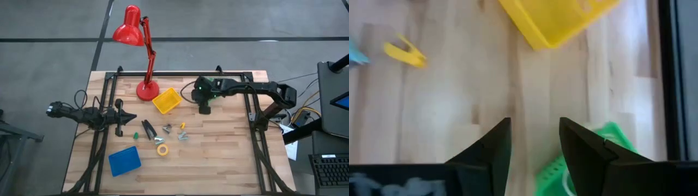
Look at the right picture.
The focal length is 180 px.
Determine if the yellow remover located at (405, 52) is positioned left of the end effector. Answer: yes
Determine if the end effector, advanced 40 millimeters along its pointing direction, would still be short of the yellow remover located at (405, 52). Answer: yes
